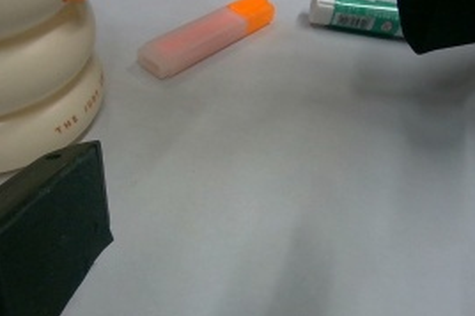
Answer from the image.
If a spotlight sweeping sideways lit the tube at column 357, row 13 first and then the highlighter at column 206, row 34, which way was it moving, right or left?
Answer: Left.
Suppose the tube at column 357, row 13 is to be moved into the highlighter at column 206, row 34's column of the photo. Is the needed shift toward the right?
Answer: No.
